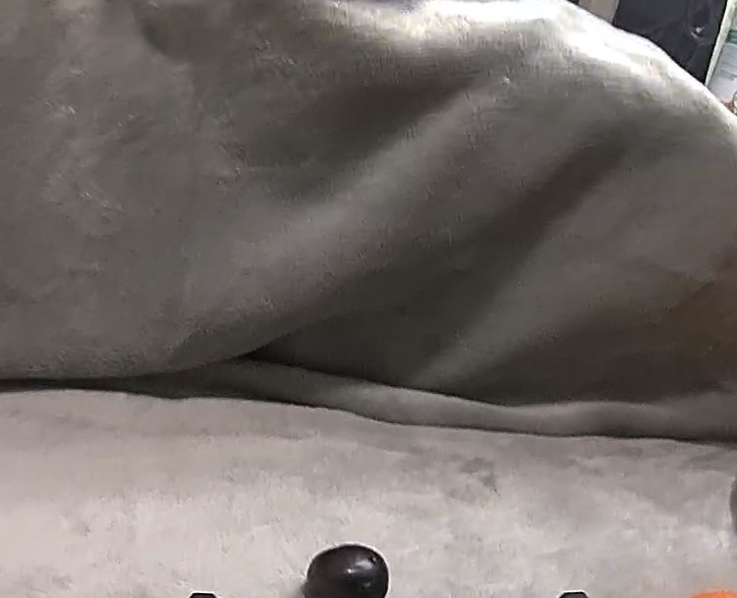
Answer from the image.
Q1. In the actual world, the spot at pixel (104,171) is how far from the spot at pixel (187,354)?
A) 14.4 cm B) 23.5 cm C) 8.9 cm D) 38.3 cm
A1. C

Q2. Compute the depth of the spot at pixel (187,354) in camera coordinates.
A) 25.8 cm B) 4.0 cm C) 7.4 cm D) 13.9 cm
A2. A

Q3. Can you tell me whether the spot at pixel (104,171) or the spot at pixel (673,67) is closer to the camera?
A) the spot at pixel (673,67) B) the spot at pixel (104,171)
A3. B

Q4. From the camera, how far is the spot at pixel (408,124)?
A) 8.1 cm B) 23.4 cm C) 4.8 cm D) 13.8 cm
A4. B

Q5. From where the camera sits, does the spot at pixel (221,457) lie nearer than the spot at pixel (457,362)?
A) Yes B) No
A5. A

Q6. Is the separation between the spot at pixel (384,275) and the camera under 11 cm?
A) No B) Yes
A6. A

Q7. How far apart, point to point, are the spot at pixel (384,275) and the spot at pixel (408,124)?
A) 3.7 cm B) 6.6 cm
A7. B

